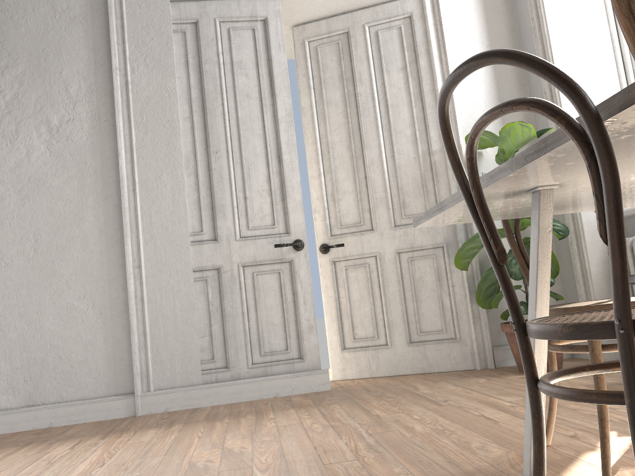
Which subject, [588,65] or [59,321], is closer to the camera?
[59,321]

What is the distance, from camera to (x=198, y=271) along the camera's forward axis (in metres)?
3.69

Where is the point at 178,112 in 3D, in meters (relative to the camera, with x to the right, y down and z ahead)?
(-0.96, -0.90, 3.79)

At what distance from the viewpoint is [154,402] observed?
3.48m

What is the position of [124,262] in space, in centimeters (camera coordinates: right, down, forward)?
(-127, 13, 361)

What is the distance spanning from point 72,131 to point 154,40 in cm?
84

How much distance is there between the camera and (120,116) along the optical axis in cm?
371

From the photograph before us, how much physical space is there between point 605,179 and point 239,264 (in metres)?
3.07

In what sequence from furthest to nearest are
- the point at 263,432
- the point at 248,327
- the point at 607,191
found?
1. the point at 248,327
2. the point at 263,432
3. the point at 607,191

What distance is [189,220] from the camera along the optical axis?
3735 mm

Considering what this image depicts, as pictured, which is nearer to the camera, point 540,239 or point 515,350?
point 540,239

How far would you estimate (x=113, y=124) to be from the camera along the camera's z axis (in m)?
3.72

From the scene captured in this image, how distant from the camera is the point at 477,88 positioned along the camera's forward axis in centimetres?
409

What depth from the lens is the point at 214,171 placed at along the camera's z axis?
378 centimetres

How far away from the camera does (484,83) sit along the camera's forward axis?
4.10 meters

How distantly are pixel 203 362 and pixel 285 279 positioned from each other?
2.53ft

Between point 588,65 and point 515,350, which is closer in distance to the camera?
point 515,350

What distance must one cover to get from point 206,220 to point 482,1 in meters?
2.67

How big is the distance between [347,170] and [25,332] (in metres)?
2.47

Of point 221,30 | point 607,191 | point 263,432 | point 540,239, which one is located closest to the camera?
point 607,191

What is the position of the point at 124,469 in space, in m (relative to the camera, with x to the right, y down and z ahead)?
(-0.74, 0.88, 2.12)

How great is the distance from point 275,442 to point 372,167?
240cm

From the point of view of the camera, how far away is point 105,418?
3433 millimetres
